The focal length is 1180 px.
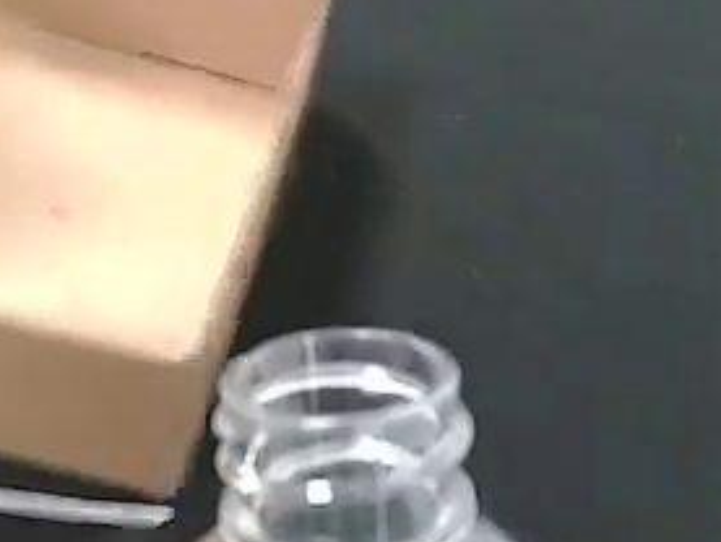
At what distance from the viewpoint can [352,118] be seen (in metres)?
0.347

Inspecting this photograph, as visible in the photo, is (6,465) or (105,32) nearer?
(6,465)

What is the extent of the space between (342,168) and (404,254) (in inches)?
1.35

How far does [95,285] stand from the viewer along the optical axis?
11.72 inches

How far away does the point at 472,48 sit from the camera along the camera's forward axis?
0.375 meters

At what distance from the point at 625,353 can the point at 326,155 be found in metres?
0.100

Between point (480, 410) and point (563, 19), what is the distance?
15.9cm

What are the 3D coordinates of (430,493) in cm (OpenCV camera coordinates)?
(0.7, 2.3, 12.2)

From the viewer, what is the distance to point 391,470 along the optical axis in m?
0.121

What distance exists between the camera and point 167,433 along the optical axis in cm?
23.9

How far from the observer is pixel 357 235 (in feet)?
1.042

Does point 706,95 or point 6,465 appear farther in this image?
point 706,95

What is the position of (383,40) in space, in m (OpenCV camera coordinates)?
(0.007, -0.070, 0.371)

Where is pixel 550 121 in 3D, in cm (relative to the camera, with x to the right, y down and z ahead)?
(5.7, -4.4, 35.7)

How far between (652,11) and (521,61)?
0.185ft

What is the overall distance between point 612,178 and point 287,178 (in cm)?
9.7

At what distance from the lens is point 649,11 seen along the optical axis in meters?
0.399

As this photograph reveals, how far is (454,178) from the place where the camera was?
336 millimetres

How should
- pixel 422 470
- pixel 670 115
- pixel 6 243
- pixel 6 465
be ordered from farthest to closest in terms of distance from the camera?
pixel 670 115 → pixel 6 243 → pixel 6 465 → pixel 422 470

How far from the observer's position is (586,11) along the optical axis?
394mm

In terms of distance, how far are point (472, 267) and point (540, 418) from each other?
0.162 ft

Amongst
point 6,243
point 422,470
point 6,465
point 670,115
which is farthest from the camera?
point 670,115

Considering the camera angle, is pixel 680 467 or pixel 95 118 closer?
pixel 680 467
